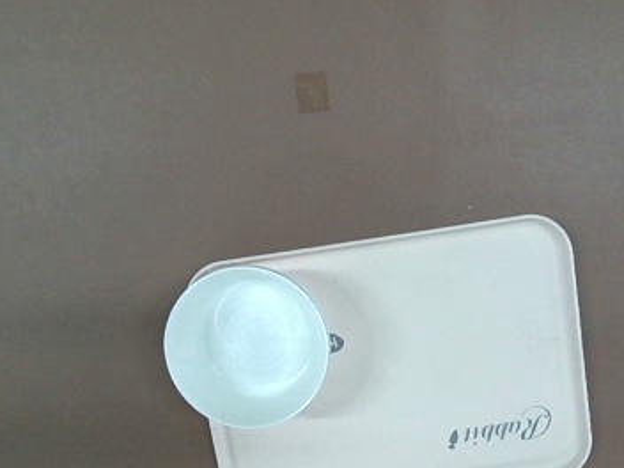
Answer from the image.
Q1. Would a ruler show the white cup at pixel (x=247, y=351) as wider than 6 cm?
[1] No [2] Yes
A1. [2] Yes

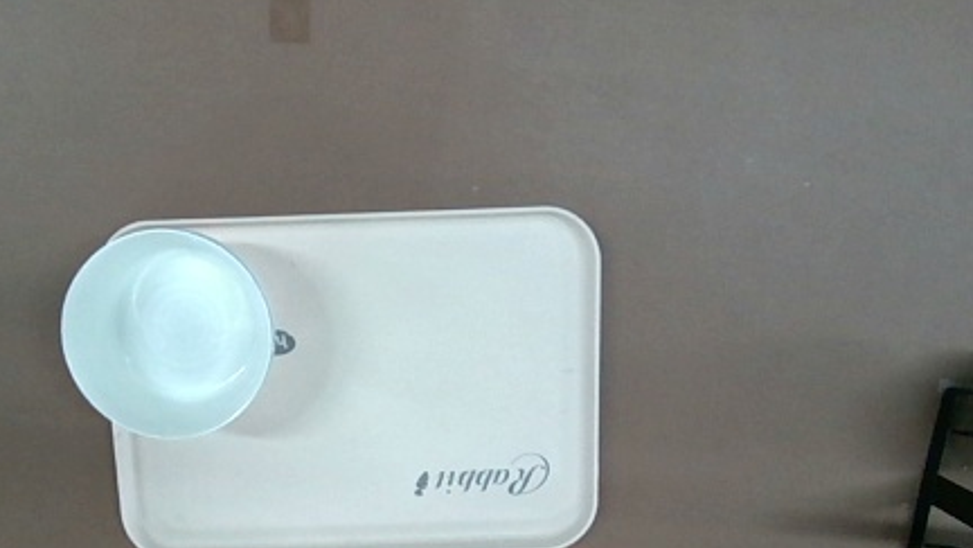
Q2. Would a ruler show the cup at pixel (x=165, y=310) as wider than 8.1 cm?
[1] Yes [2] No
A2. [1] Yes

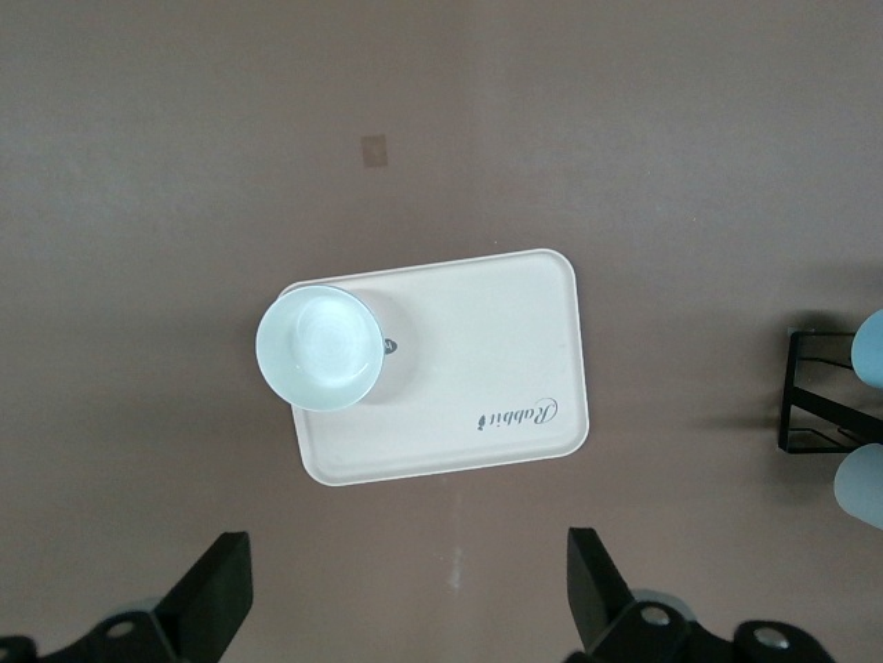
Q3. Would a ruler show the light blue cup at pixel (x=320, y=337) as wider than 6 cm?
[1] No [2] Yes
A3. [2] Yes

